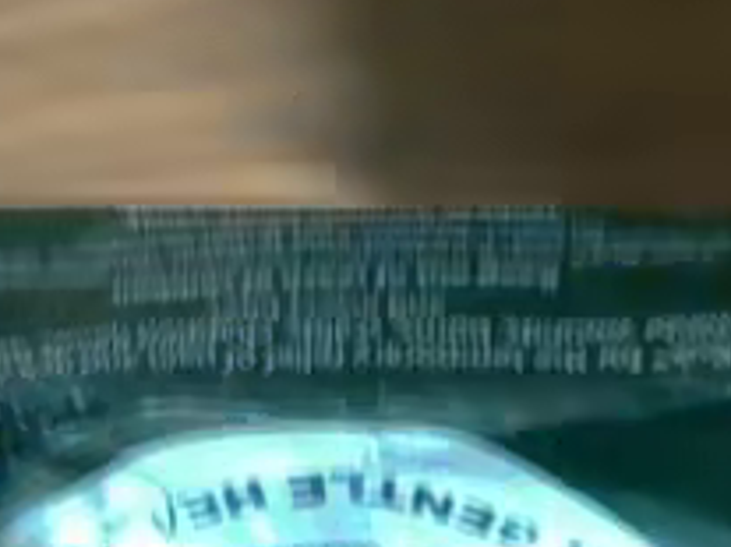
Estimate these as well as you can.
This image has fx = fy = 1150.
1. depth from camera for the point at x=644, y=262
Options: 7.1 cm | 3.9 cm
7.1 cm
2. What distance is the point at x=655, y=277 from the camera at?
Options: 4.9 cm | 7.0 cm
7.0 cm
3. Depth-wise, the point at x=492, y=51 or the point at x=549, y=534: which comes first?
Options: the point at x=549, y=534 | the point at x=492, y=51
the point at x=549, y=534
